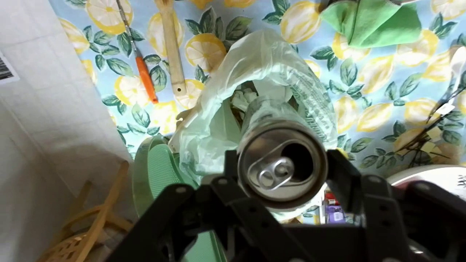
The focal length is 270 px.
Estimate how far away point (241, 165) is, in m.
0.163
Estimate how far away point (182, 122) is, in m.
0.343
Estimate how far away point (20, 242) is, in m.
1.413
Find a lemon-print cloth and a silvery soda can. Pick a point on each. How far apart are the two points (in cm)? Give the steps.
Lemon-print cloth: at (387, 82), depth ≈ 55.0 cm
Silvery soda can: at (282, 161), depth ≈ 15.8 cm
Difference in the image plane ≈ 31.1 cm
Depth difference = 55.0 - 15.8 = 39.2 cm
Distance = √(difference in the image plane² + depth difference²) = √(31.1² + 39.2²) = 50.0 cm
